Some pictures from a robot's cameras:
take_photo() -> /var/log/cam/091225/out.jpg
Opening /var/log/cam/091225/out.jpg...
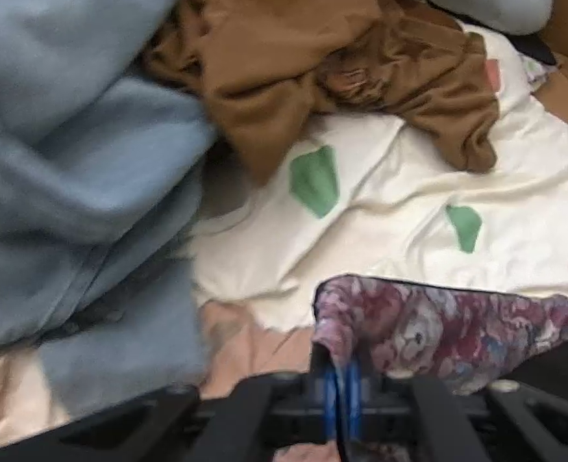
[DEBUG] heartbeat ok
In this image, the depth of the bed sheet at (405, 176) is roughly four hundred sixty-nine millimetres.
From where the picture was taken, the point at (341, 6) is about four hundred fifty-seven millimetres away.
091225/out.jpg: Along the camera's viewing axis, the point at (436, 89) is four hundred seventy-two millimetres out.
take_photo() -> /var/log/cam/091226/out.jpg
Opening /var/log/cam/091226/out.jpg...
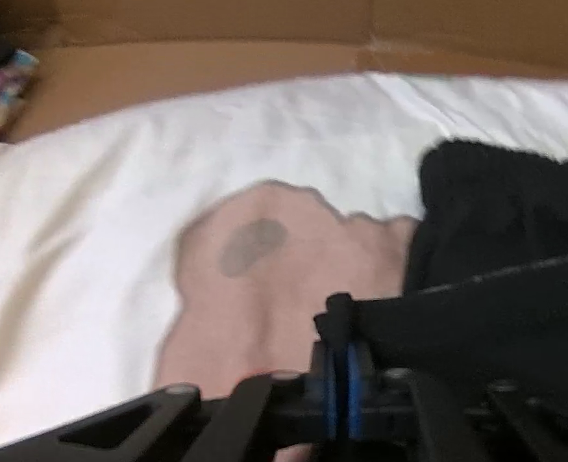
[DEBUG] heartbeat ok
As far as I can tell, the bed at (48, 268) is two hundred eleven millimetres from the camera.
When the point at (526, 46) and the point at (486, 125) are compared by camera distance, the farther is the point at (526, 46).
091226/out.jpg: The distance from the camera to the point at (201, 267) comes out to two hundred four millimetres.
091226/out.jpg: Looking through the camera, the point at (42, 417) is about one hundred sixty-seven millimetres away.
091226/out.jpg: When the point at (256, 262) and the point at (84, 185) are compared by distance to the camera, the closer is the point at (256, 262).
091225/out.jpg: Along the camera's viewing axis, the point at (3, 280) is three hundred ten millimetres out.
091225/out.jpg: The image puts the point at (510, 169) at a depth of five hundred millimetres.
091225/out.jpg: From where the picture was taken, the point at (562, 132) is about five hundred sixty-four millimetres away.
